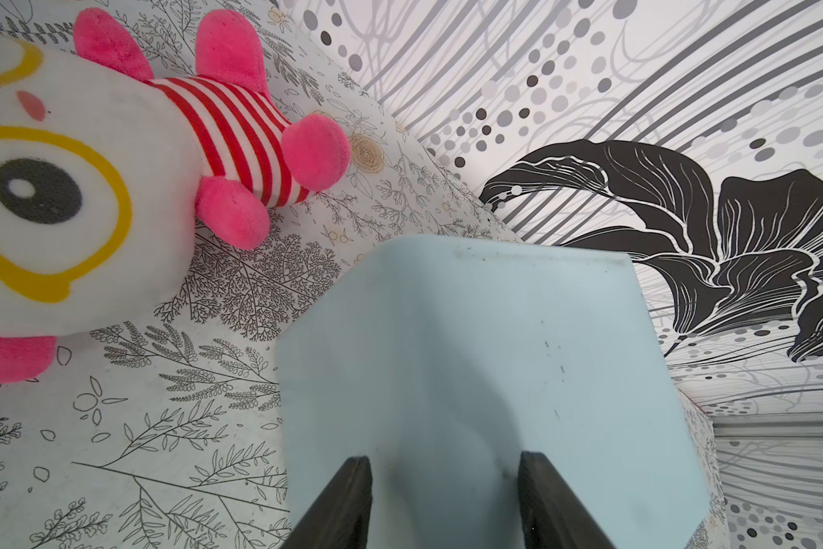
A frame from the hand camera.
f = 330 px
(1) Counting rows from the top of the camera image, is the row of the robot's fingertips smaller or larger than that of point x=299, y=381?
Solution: larger
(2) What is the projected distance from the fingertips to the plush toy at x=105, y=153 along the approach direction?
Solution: 7.7 centimetres
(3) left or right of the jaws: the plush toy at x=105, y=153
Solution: left
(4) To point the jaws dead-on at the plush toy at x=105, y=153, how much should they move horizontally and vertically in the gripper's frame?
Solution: left by 13.5 centimetres / up by 7.2 centimetres
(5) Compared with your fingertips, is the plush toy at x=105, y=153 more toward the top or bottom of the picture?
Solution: top
